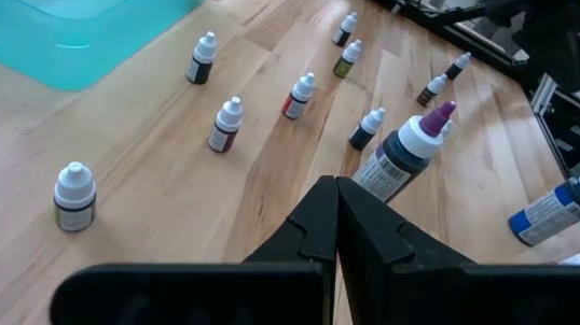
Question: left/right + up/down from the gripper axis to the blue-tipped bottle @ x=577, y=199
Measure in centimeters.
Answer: right 23.3 centimeters, then down 10.6 centimeters

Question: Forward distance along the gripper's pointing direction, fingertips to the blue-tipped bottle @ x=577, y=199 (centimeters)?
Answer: 17.8 centimeters

